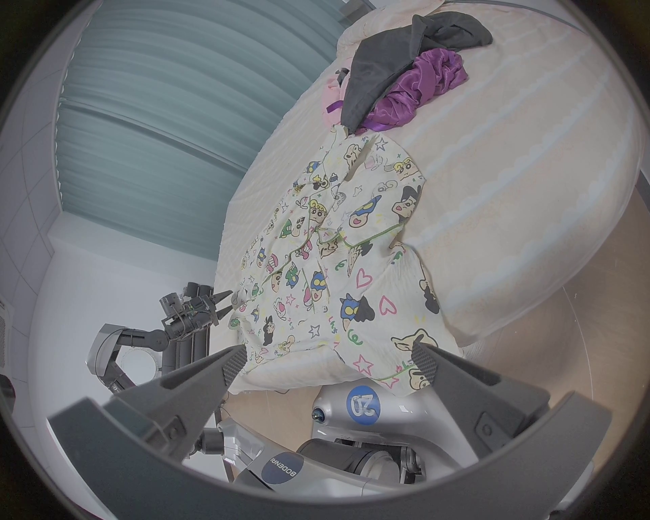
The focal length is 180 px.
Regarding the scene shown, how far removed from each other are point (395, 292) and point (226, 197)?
6.797 feet

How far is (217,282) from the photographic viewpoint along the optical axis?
958 mm

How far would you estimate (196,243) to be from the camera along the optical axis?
2.106 metres

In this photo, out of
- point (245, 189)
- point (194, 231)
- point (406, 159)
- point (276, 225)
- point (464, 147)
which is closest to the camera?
point (464, 147)

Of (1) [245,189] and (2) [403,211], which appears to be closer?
(2) [403,211]

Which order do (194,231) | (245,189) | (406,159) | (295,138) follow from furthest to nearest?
(194,231) → (245,189) → (295,138) → (406,159)

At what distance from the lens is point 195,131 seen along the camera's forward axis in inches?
43.12

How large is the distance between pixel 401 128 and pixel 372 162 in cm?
8.5

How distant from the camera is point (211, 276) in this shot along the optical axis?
93.85 inches

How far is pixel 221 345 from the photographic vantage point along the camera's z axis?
0.631 meters

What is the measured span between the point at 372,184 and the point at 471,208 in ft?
0.486

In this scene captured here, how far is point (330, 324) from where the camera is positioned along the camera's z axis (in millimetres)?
241

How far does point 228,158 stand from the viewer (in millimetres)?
1398

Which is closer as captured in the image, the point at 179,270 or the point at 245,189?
the point at 245,189

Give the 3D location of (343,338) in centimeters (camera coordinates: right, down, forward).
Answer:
(2.4, 10.2, 21.6)

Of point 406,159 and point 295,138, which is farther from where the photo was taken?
point 295,138

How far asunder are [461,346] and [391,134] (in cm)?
33.4

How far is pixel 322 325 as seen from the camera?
10.00 inches

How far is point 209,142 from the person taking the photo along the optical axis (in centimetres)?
121.5

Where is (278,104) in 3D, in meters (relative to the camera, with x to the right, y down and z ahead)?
(-0.380, -1.293, 1.132)

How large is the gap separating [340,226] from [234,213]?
3.644 feet

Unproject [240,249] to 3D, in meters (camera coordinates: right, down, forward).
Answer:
(-0.361, -0.044, 0.714)

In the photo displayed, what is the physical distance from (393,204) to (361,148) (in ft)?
0.453
